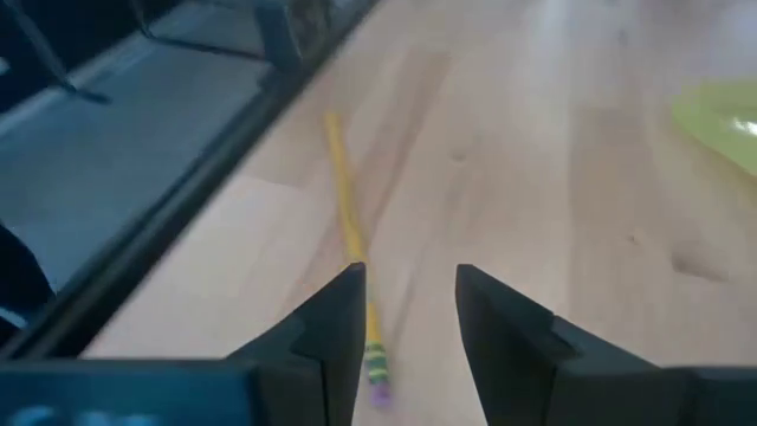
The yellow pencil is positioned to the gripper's left.
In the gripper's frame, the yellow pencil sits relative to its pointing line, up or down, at 5 centimeters down.
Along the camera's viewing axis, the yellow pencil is 15 centimeters out.
